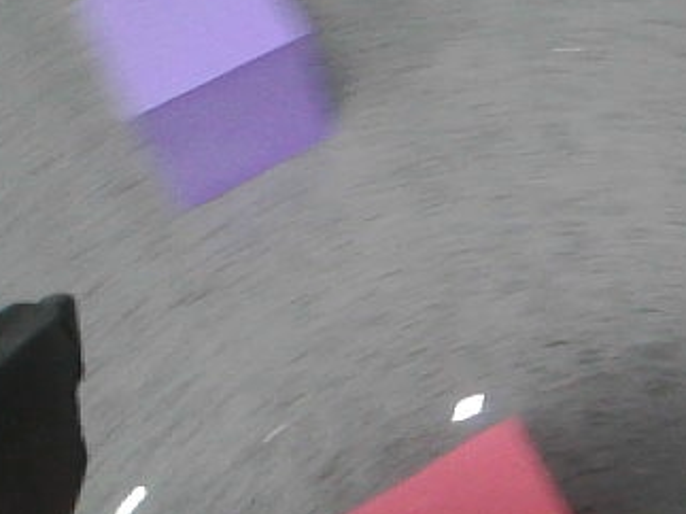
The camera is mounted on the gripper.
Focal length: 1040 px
depth from camera for the surface at (177, 328)
Reply in plain English. About 0.37 meters from the camera.
Can you tell how far the surface at (485, 243) is from the camera? Reply in plain English. About 0.36 meters from the camera.
Find the depth of the surface at (451, 75). Reply in plain English. Approximately 0.40 meters.
camera to the surface at (158, 230) distance pls
Reply in plain English. Around 0.39 meters.
